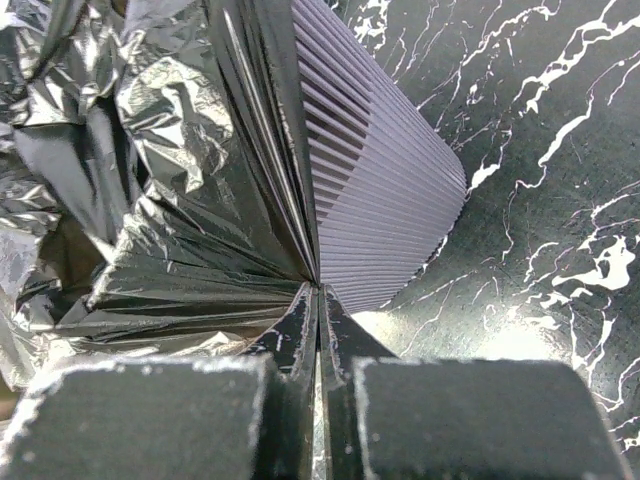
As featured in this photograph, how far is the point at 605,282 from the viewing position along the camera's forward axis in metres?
0.293

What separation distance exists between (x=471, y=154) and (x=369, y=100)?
0.201 metres

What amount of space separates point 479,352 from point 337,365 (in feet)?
1.008

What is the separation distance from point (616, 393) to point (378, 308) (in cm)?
20.4

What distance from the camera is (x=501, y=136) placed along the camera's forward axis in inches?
13.74

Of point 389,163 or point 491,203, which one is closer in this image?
point 389,163

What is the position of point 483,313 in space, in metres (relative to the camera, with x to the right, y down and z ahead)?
(0.141, 0.061, 0.344)

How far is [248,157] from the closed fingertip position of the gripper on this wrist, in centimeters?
5.8

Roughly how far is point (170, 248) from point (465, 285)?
277mm

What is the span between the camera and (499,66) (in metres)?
0.356

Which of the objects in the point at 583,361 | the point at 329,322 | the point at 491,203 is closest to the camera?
the point at 329,322

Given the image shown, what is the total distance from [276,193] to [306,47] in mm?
63

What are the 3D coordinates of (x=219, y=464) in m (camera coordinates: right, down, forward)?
(-0.008, 0.017, 0.029)

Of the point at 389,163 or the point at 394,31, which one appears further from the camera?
the point at 394,31

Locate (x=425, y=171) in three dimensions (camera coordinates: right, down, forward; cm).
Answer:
(7.2, -5.1, 27.7)

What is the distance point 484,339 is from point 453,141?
186 millimetres

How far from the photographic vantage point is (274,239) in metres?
0.153

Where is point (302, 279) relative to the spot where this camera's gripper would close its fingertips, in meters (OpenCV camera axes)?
(-0.007, -0.006, 0.005)

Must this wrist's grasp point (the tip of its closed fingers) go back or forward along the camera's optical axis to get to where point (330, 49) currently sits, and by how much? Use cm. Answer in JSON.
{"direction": "forward", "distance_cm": 2.0}

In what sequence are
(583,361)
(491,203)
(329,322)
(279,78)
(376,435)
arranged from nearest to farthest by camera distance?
(376,435)
(329,322)
(279,78)
(583,361)
(491,203)

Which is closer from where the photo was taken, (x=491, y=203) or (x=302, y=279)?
(x=302, y=279)

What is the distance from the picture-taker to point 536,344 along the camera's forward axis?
0.316 m

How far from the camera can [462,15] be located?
1.254 feet

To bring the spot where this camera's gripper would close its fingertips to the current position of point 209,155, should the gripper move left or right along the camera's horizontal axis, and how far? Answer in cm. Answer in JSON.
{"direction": "left", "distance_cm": 4.2}

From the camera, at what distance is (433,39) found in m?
0.398

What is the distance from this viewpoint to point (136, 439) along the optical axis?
3.0cm

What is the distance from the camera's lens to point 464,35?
14.92 inches
